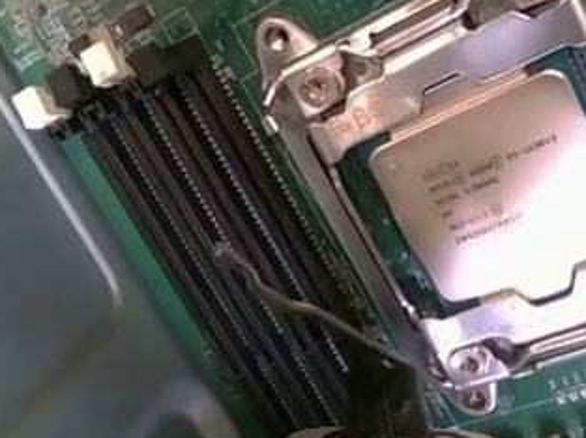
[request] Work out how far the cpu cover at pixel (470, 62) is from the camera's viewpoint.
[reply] ~13.5 centimetres
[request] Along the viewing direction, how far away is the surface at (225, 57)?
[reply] ~15.8 centimetres
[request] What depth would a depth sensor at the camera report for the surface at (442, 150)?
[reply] ~14.4 centimetres
